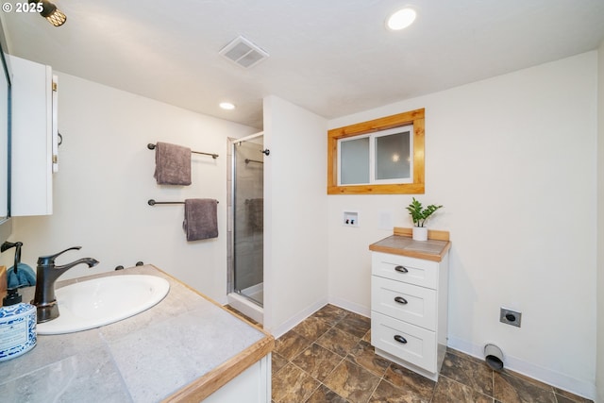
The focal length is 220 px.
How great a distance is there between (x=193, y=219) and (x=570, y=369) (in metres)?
3.07

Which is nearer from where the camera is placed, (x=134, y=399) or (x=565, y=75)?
(x=134, y=399)

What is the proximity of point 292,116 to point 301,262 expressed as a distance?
58.2 inches

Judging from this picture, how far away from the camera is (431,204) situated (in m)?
1.97

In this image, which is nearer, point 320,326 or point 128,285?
point 128,285

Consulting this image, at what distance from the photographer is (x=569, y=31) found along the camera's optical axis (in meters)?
1.22

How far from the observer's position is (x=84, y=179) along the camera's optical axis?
1662mm

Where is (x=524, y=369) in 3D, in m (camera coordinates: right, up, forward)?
(1.58, -1.20, 1.57)

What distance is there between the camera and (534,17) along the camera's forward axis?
112 centimetres

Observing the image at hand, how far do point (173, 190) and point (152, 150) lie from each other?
0.39 meters

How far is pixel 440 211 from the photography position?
1928 mm

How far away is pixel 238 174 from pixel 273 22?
5.56 ft

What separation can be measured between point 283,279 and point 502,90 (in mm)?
2347

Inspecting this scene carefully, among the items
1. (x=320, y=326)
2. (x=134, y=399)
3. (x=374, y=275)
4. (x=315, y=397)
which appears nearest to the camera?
(x=134, y=399)

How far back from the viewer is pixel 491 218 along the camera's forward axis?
171 centimetres

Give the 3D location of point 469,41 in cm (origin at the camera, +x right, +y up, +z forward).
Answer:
(98, 94, 129)

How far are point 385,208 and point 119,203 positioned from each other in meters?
2.39

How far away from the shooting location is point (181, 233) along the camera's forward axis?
2207 mm

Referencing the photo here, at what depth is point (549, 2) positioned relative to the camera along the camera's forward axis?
1.04m

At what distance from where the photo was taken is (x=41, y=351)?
0.62 metres

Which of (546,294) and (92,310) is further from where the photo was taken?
(546,294)

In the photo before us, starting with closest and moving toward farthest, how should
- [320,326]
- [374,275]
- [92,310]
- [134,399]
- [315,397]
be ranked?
1. [134,399]
2. [92,310]
3. [315,397]
4. [374,275]
5. [320,326]

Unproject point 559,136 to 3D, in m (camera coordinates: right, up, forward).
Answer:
(1.72, 0.43, 1.47)
